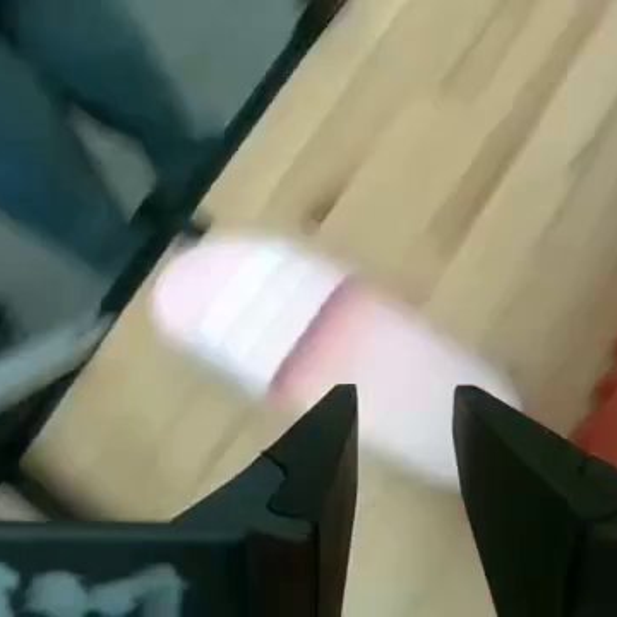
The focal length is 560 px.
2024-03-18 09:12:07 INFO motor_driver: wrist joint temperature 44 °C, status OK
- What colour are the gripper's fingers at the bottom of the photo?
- Black
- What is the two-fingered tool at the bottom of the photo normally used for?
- Grasping and holding objects
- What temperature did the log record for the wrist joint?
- The log recorded a wrist joint temperature of 44 °C.
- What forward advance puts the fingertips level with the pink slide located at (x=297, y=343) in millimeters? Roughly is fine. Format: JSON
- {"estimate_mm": 199}
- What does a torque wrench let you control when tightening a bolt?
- How much turning force is applied
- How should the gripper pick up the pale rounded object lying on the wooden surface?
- Close the fingers gently across its narrower side and lift it slowly.
